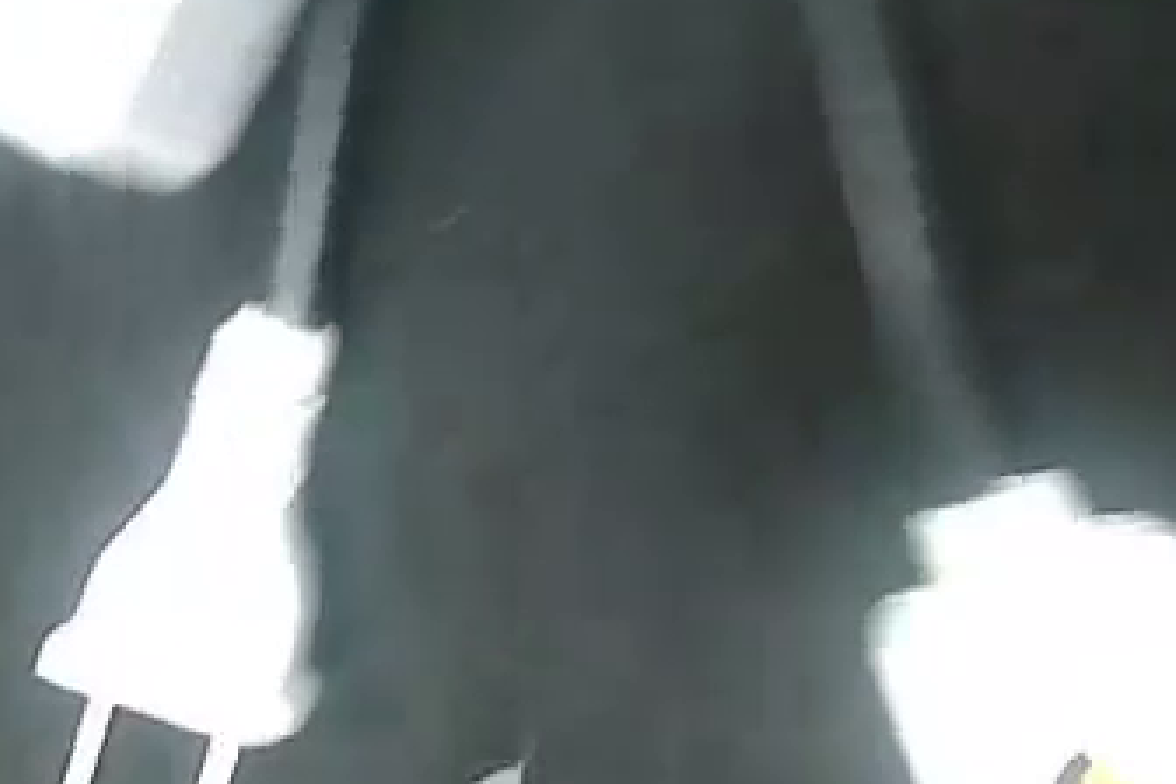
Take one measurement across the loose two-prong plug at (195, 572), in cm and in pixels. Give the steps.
Physical size ≈ 2.2 cm
Edges: (121, 531), (311, 637)
Size in pixels = sqrt((311 - 121)^2 + (637 - 531)^2) = 218 px
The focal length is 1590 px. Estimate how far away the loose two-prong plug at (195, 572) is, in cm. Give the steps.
Distance from the camera = focal length * physical size / size in pixels = 1590 * 2.2 / 218 = 16.0 cm
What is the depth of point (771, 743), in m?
0.165
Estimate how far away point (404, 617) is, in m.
0.164
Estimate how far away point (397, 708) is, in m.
0.166
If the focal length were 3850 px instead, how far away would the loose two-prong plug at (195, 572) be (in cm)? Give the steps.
Distance from the camera = focal length * physical size / size in pixels = 3850 * 2.2 / 218 = 38.9 cm
